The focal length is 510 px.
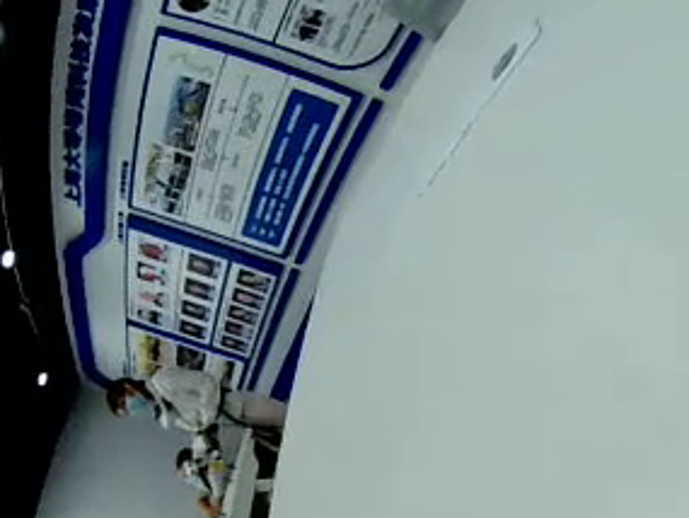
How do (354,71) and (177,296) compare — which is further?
(177,296)

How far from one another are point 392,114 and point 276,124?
55.4cm

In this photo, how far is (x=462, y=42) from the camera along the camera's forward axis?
68.3cm

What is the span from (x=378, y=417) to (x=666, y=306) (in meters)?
0.259

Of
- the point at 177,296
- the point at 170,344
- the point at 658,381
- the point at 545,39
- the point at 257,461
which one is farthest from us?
the point at 170,344

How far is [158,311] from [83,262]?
672 millimetres

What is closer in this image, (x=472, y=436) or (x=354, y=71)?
(x=472, y=436)

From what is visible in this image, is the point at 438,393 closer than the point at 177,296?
Yes

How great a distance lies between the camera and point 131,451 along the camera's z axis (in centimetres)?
410.4

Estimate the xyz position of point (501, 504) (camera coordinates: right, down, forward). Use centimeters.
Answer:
(5.5, 8.9, 16.4)

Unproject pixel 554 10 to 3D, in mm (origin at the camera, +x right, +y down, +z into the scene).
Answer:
(146, -205, 349)

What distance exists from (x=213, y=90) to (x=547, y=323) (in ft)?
7.962

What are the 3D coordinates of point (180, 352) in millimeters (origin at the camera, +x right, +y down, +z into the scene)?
(-1310, 651, 3847)

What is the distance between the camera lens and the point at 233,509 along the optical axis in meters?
1.907

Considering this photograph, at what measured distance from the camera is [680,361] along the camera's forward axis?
0.111 m

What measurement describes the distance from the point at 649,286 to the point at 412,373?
200mm

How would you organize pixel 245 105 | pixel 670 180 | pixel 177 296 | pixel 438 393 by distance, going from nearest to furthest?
pixel 670 180 < pixel 438 393 < pixel 245 105 < pixel 177 296

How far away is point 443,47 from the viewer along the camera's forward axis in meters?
0.868

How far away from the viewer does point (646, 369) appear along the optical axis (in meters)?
0.122

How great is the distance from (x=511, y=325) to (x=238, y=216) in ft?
9.042

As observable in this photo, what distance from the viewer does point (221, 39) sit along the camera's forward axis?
2.153 meters

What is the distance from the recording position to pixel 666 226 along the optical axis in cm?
13.8

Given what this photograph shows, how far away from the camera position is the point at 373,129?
239.4cm
